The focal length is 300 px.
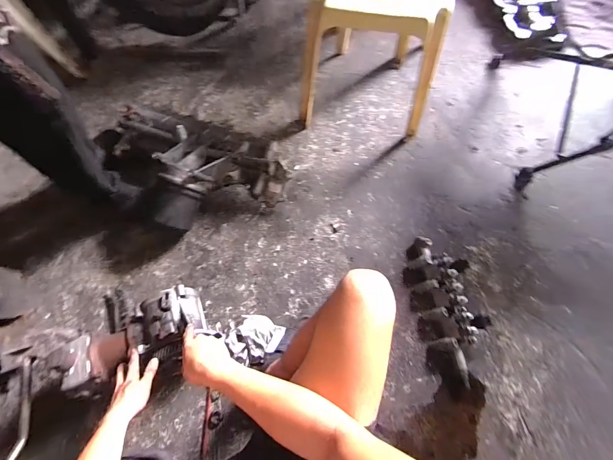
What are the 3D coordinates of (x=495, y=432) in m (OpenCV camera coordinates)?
(0.474, 0.510, 0.764)

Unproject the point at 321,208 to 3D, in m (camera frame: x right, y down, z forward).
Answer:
(0.052, -0.073, 1.049)

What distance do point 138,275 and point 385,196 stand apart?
84.9 cm

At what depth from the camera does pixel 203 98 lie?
1271mm

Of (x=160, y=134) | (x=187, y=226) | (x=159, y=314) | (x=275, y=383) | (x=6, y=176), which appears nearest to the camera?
(x=275, y=383)

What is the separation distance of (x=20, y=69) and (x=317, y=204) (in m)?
0.78

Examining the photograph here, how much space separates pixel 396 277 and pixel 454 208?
32.7 cm

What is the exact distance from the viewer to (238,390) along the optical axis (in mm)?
462

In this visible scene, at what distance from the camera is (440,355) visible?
0.82 meters

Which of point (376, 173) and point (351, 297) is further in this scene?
point (376, 173)

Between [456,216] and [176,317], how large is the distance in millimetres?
909

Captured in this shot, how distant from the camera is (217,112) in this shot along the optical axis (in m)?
1.21

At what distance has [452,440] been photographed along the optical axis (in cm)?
76.8

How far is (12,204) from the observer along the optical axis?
3.453 ft

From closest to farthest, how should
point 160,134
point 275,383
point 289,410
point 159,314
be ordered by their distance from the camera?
point 289,410 < point 275,383 < point 159,314 < point 160,134

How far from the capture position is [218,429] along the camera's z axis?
30.83 inches

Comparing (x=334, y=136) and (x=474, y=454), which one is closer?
(x=474, y=454)

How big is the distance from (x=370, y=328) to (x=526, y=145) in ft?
3.27

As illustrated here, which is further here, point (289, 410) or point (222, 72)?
point (222, 72)

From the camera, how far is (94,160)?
881 mm

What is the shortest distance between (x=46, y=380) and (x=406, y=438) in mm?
991

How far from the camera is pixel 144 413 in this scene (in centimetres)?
80.4

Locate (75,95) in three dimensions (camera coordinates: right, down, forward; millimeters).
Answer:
(-957, -558, 1260)
